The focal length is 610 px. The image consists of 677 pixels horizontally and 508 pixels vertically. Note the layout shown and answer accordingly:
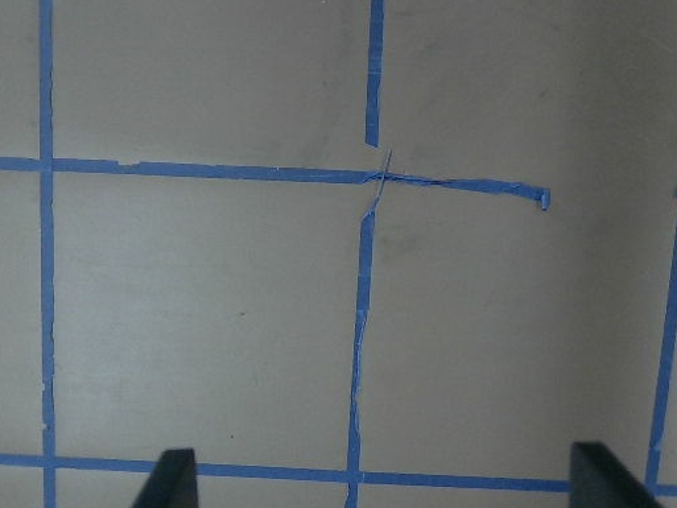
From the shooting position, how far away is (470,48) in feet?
1.452

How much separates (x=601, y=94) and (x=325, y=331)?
27.0cm

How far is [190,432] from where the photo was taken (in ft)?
1.602

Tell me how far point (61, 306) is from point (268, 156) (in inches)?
7.84

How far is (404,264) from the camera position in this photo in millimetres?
467

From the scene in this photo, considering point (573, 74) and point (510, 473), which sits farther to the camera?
point (510, 473)

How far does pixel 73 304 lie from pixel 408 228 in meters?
0.264

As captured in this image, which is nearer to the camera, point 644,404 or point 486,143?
point 486,143

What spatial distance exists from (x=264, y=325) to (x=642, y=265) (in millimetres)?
291

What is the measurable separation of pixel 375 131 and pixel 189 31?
154 mm

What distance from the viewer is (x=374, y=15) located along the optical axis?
439 mm

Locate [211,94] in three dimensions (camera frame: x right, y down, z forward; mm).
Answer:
(-93, -118, 449)

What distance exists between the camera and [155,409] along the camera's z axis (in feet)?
1.593

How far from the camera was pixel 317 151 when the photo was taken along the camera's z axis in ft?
1.491

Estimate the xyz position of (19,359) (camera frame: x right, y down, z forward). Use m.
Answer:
(-0.251, 0.083, 0.480)

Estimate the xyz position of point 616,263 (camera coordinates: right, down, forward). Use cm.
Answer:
(21.1, 0.7, 46.6)

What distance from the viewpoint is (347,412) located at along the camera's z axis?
485 millimetres

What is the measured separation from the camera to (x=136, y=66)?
0.446 meters

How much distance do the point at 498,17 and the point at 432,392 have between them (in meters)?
0.285

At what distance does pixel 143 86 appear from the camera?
44.8 cm
